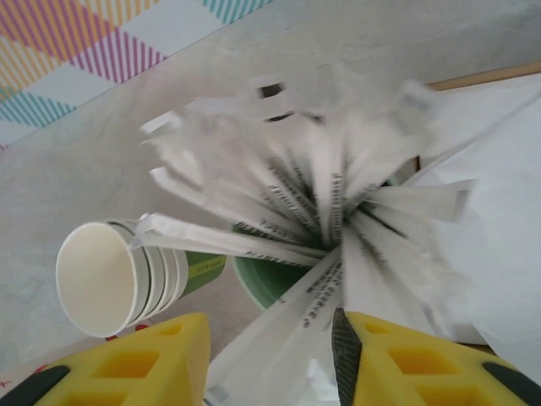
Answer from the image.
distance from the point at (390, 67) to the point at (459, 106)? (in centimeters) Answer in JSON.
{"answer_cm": 8.3}
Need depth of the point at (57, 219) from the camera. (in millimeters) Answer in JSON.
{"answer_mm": 509}
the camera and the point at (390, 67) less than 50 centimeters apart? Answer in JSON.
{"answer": true}
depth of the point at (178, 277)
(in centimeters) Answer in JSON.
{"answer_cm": 27.9}
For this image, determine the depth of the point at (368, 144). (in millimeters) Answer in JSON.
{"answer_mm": 132}
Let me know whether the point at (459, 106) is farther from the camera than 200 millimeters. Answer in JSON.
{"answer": true}
